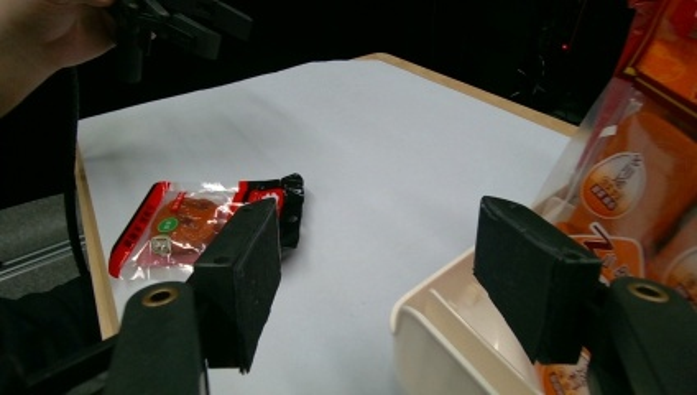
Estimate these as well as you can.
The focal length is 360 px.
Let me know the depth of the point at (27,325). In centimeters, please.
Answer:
31.1 cm, roughly.
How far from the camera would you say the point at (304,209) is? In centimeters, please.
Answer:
The depth is 34.9 cm.
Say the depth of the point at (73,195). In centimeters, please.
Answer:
The point at (73,195) sits about 42.4 cm away.
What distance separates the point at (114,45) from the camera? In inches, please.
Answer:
14.6 in.
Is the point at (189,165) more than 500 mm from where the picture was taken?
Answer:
no
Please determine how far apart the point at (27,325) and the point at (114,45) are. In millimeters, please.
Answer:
Just about 279 mm.
